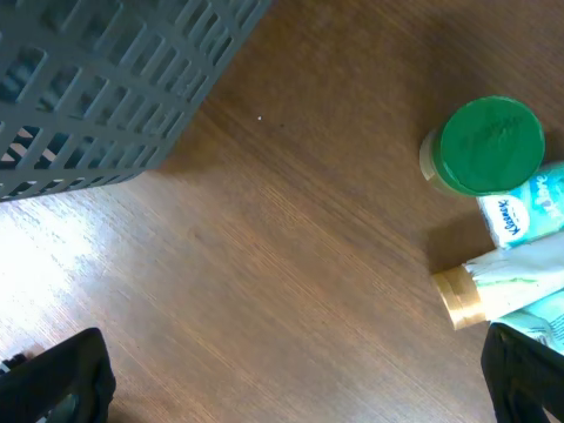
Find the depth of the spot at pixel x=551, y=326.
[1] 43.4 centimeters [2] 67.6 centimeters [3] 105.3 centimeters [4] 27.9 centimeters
4
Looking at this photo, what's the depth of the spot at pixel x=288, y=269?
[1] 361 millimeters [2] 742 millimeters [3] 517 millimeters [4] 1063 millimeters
1
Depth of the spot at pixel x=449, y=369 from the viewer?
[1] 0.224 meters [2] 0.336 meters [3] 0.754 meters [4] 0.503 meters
2
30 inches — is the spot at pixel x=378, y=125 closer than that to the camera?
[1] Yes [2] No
1
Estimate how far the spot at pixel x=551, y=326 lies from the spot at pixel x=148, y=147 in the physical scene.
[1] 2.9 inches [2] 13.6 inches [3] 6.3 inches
2
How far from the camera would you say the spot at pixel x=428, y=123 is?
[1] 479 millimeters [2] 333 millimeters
2
